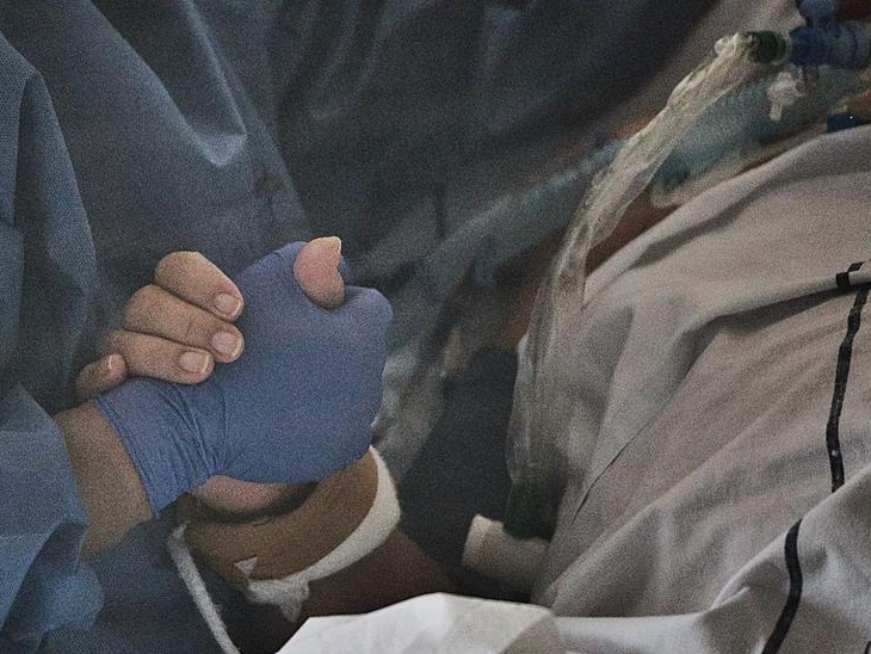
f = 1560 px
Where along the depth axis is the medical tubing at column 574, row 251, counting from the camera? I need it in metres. 0.786 m.
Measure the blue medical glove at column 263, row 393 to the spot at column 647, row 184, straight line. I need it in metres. 0.242 m.
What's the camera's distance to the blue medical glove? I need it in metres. 0.695 m.
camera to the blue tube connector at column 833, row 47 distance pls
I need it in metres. 0.755 m.
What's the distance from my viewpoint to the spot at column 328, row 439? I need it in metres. 0.716 m.
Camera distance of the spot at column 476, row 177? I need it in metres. 0.769 m.
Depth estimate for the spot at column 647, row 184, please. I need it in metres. 0.796 m.
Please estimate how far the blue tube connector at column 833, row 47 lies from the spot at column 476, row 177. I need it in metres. 0.182 m.
